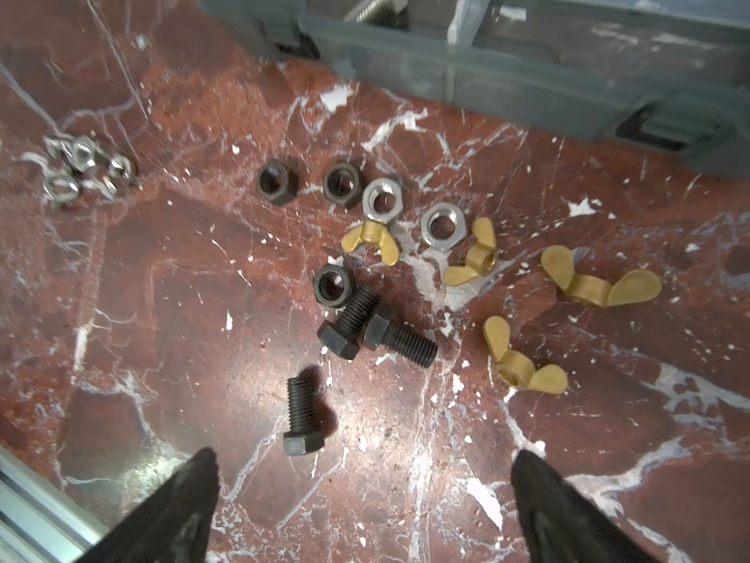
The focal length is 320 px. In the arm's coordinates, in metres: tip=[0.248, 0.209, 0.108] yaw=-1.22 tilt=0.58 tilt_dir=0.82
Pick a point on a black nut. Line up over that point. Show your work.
Black nut: at (334, 286)
Spot straight below the gripper: (405, 381)
Gap right in the picture ≈ -0.044 m
Gap up in the picture ≈ 0.053 m
Picture right, in the arm's axes = (cos(yaw), sin(yaw)) = (cos(-1.22), sin(-1.22)) = (0.344, -0.939)
Picture up, in the arm's axes = (-sin(yaw), cos(yaw)) = (0.939, 0.344)
Move = gap right * picture right + gap up * picture up = -0.044 * (0.344, -0.939) + 0.053 * (0.939, 0.344) = (0.035, 0.060) m
Goal = tip + move = (0.248, 0.209) + (0.035, 0.060) = (0.283, 0.269) m
Length of the move = sqrt(0.035^2 + 0.060^2) = 0.069 m
Lined up before the move (within 0.02 m)? 0.069 >= 0.02, so no
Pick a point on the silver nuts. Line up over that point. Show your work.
Silver nuts: at (443, 226)
Spot straight below the gripper: (405, 381)
Gap right in the picture ≈ 0.023 m
Gap up in the picture ≈ 0.086 m
Picture right, in the arm's axes = (cos(yaw), sin(yaw)) = (cos(-1.22), sin(-1.22)) = (0.344, -0.939)
Picture up, in the arm's axes = (-sin(yaw), cos(yaw)) = (0.939, 0.344)
Move = gap right * picture right + gap up * picture up = 0.023 * (0.344, -0.939) + 0.086 * (0.939, 0.344) = (0.089, 0.008) m
Goal = tip + move = (0.248, 0.209) + (0.089, 0.008) = (0.337, 0.217) m
Length of the move = sqrt(0.089^2 + 0.008^2) = 0.089 m
Lined up before the move (within 0.02 m)? 0.089 >= 0.02, so no
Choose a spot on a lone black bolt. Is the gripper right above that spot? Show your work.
Lone black bolt: at (303, 420)
Spot straight below the gripper: (405, 381)
Gap right in the picture ≈ -0.059 m
Gap up in the picture ≈ -0.021 m
Picture right, in the arm's axes = (cos(yaw), sin(yaw)) = (cos(-1.22), sin(-1.22)) = (0.344, -0.939)
Picture up, in the arm's axes = (-sin(yaw), cos(yaw)) = (0.939, 0.344)
Move = gap right * picture right + gap up * picture up = -0.059 * (0.344, -0.939) + (-0.021) * (0.939, 0.344) = (-0.040, 0.048) m
Goal = tip + move = (0.248, 0.209) + (-0.040, 0.048) = (0.208, 0.257) m
Length of the move = sqrt((-0.040)^2 + 0.048^2) = 0.062 m
Lined up (within 0.02 m)? 0.062 >= 0.02, so no
